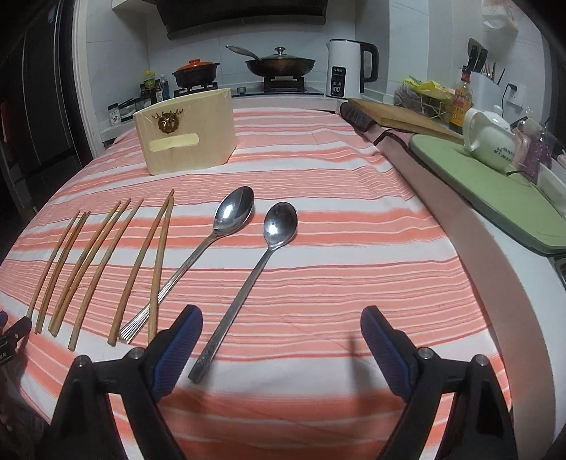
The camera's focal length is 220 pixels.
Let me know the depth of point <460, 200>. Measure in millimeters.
About 170 millimetres

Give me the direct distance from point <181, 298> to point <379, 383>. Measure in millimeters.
About 162 millimetres

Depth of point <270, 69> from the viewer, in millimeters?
About 766 millimetres

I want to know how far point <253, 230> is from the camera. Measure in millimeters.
About 228 millimetres

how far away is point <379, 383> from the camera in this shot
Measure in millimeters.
About 107 millimetres

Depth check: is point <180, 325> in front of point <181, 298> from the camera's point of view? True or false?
True

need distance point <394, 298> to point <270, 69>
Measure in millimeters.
About 971 millimetres

